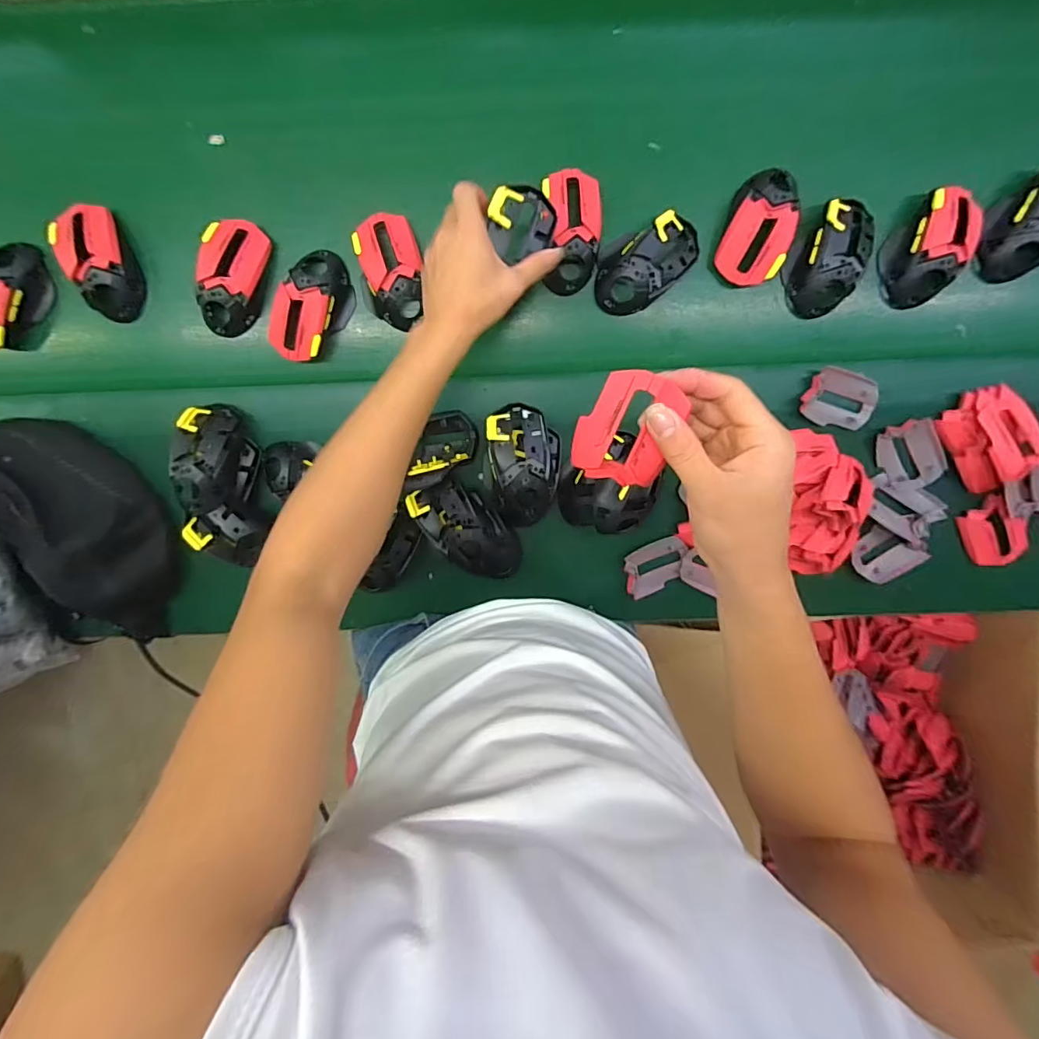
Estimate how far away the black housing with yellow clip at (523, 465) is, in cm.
54.0
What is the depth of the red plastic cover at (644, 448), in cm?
32.6
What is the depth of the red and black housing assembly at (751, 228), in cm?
51.9
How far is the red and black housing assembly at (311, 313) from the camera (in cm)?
54.4
